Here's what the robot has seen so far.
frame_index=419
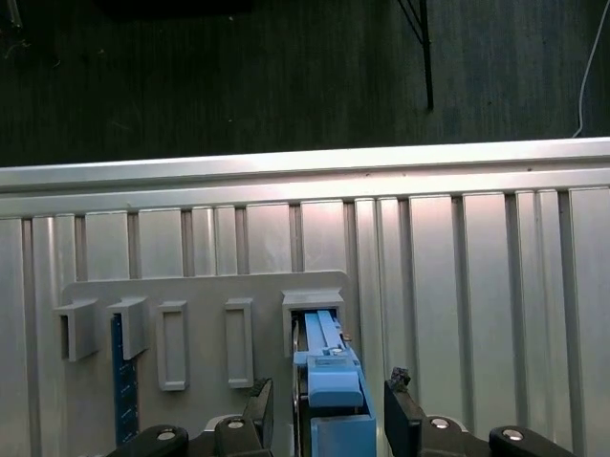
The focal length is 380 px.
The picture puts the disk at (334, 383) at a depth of 11.6 centimetres.
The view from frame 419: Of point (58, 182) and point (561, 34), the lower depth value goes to point (58, 182).
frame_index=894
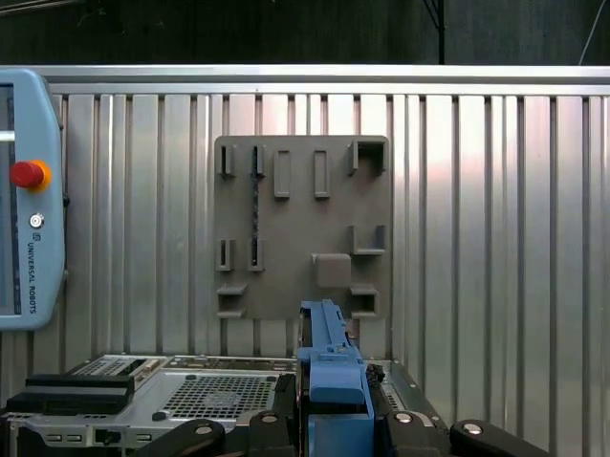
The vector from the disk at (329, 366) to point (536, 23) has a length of 156.3 centimetres.
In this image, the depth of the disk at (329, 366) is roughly 13.7 centimetres.
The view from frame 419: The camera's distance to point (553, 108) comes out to 112.6 centimetres.
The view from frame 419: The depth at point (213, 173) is 27.6 centimetres.
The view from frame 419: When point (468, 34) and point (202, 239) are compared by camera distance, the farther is point (468, 34).
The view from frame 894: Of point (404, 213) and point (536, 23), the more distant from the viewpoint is point (536, 23).
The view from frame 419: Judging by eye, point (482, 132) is 111.4 centimetres from the camera.
